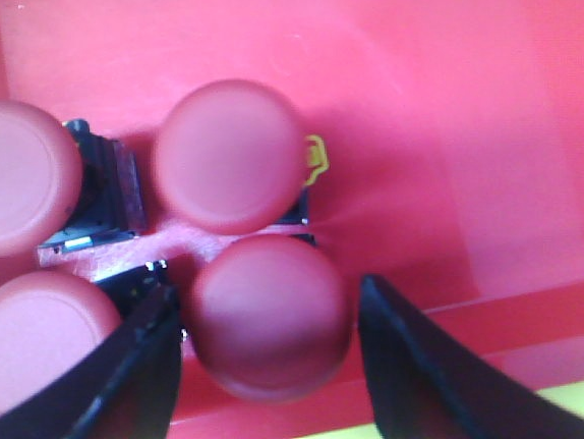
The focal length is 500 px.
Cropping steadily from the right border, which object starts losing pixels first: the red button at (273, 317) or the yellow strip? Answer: the yellow strip
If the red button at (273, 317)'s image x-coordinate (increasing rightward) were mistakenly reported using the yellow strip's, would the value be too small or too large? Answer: too large
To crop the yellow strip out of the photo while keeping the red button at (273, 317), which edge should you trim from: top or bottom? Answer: bottom
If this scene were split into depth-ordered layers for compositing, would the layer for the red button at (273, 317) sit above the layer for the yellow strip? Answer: yes
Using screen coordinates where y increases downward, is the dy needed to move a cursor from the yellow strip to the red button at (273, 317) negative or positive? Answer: negative
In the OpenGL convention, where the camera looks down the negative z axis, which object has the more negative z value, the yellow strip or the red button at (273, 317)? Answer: the yellow strip
